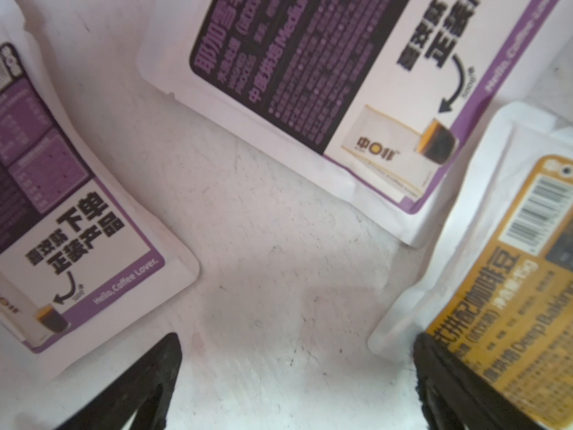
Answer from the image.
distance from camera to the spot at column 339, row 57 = 7.7 centimeters
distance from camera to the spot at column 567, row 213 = 7.3 centimeters
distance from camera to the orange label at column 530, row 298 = 7.9 centimeters
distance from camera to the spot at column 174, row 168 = 10.0 centimeters
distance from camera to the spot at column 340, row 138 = 8.2 centimeters
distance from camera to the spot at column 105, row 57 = 9.6 centimeters
